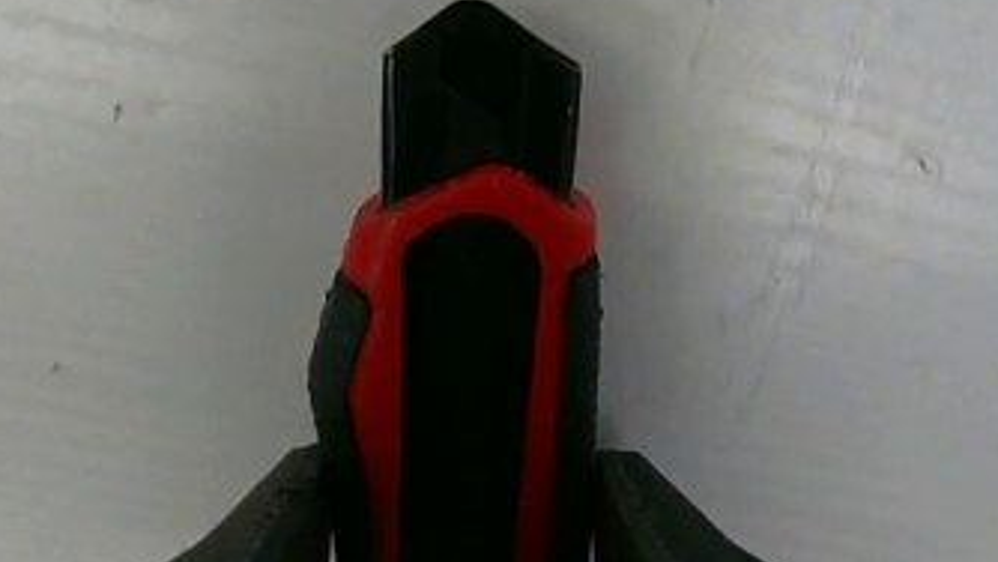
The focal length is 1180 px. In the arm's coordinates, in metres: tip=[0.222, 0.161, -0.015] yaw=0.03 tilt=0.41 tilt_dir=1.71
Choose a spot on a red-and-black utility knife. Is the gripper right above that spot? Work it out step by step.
Red-and-black utility knife: at (461, 321)
Going straight down, the gripper lands at: (459, 482)
Offset right in the picture ≈ 0.002 m
Offset up in the picture ≈ 0.030 m
Picture right, in the arm's axes = (cos(yaw), sin(yaw)) = (cos(0.03), sin(0.03)) = (1.000, 0.030)
Picture up, in the arm's axes = (-sin(yaw), cos(yaw)) = (-0.030, 1.000)
Move = offset right × picture right + offset up × picture up = 0.002 × (1.000, 0.030) + 0.030 × (-0.030, 1.000) = (0.001, 0.030) m
New position = tip + move = (0.222, 0.161) + (0.001, 0.030) = (0.223, 0.191) m
Distance to move = √(0.001² + 0.030²) = 0.030 m
Lined up (within 0.02 m)? 0.030 ≥ 0.02, so no
